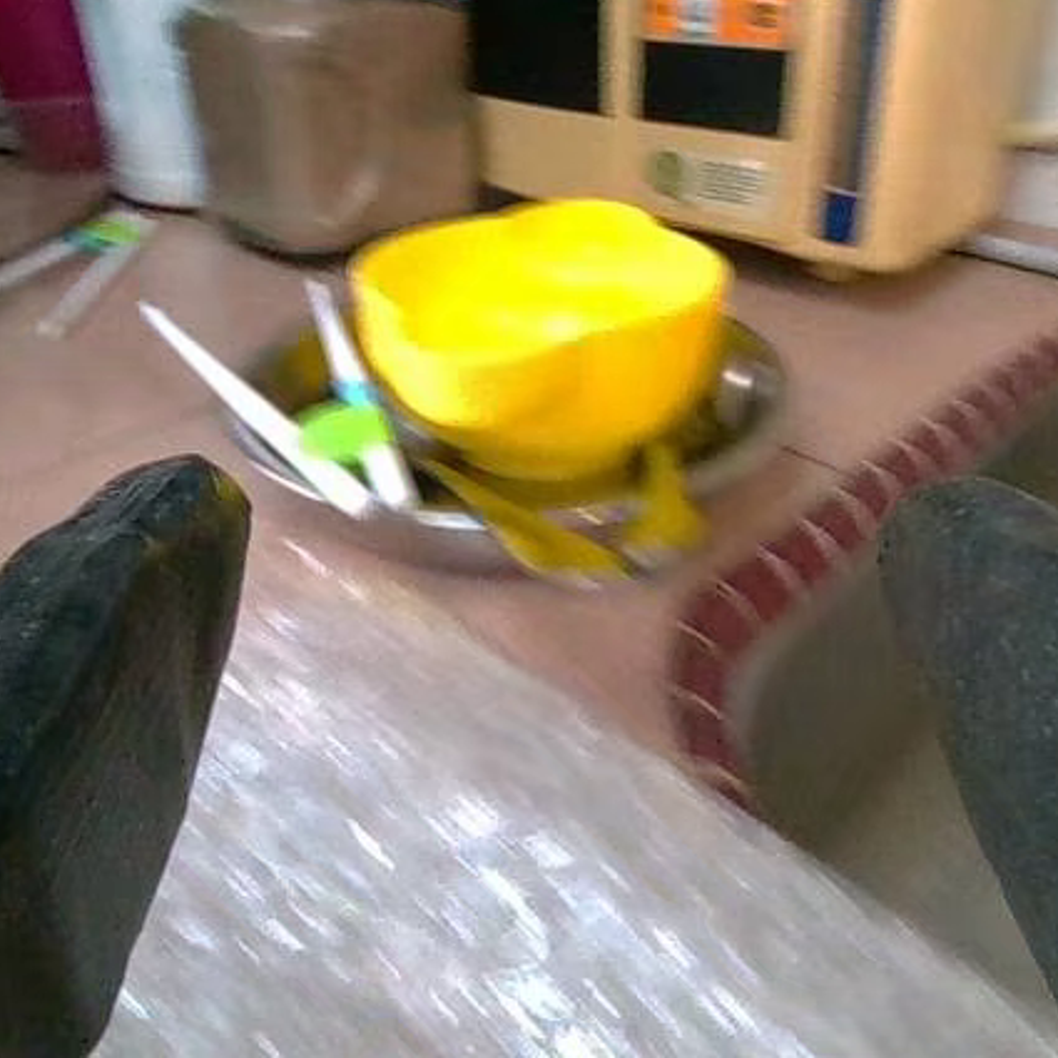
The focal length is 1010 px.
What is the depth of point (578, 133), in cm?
43.7
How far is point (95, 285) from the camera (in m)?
0.45
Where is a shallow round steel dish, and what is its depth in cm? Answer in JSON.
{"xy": [723, 441], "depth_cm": 26.2}
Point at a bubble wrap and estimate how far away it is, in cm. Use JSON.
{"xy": [429, 865], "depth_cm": 13.9}
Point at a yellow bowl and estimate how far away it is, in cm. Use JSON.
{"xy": [573, 374], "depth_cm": 24.5}
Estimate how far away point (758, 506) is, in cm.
27.9
